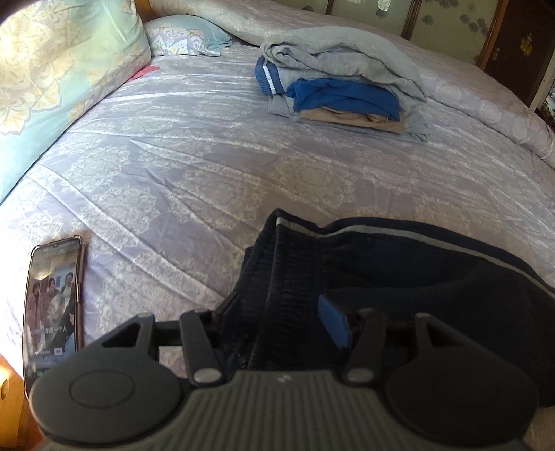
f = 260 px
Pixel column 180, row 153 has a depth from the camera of 30.9 centimetres.
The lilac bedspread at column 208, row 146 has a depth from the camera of 32.4 centimetres.
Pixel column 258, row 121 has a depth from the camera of 37.7 centimetres.
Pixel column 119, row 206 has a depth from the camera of 24.4 centimetres.
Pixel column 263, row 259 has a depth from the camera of 19.5 centimetres.
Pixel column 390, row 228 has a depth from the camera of 23.7 centimetres.
